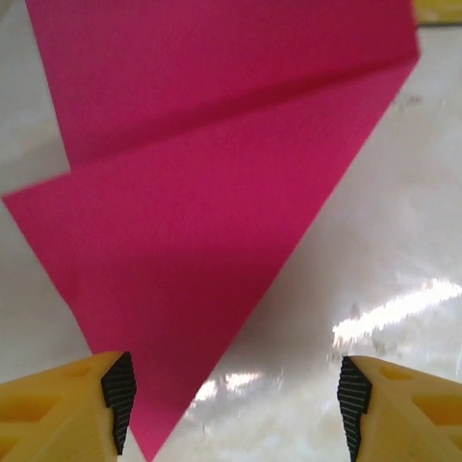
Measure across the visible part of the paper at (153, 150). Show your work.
True size ≈ 9.0 cm
Endpoints: (49, 82), (296, 244)
Apparent size = √((296 - 49)² + (244 - 82)²) = 295 px
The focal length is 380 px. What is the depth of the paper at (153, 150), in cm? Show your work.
Distance = focal length · true size / apparent size = 380 · 9.0 / 295 = 11.6 cm
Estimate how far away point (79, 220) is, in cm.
11.7
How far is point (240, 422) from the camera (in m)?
0.126
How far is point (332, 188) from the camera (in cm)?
11.9
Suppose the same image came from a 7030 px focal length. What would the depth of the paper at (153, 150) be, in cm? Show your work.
Distance = focal length · true size / apparent size = 7030 · 9.0 / 295 = 214.5 cm
